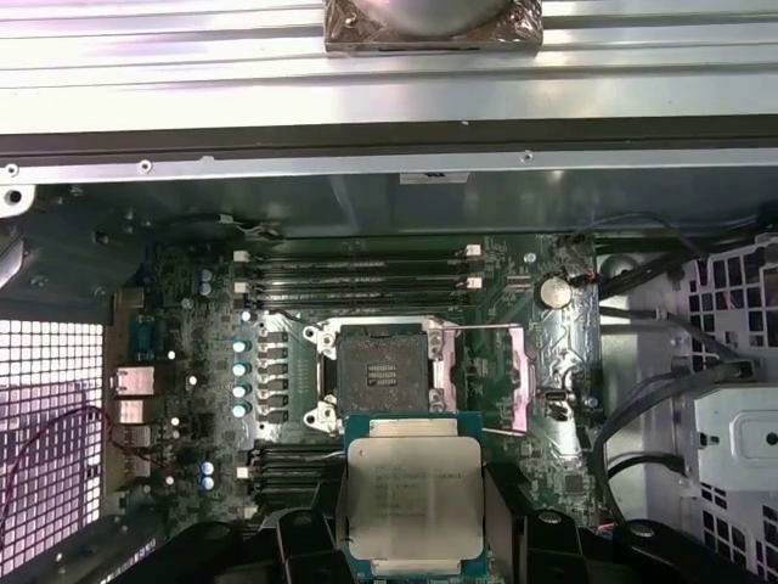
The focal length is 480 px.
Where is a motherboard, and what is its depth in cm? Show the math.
Pixel: (265, 341)
Opposite edges: (116, 388), (599, 379)
Size in the image = sqrt((599 - 116)**2 + (388 - 379)**2) = 483 px
Real size ~ 30.0 cm
Depth = focal length * real size / size in the image = 480 * 30.0 / 483 = 29.8 cm
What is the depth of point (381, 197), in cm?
23.9
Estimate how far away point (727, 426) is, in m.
0.228
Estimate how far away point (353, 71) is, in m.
0.356
